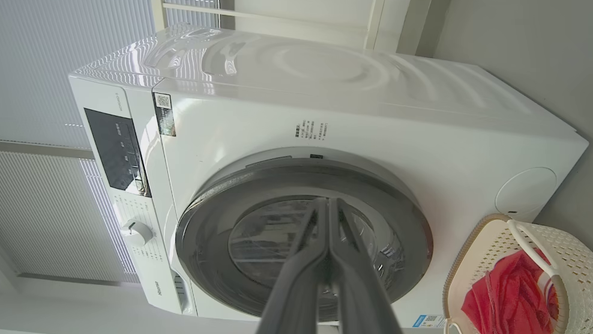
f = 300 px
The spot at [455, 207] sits 20 in from the camera.
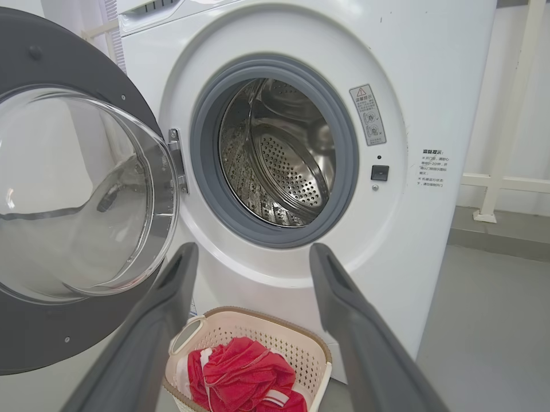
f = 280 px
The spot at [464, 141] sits 14 in from the camera.
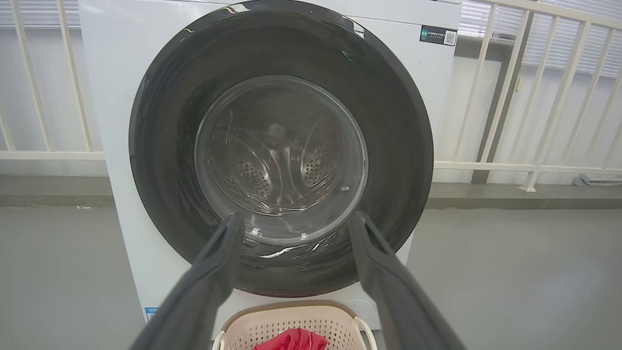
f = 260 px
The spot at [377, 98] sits 17 in from the camera.
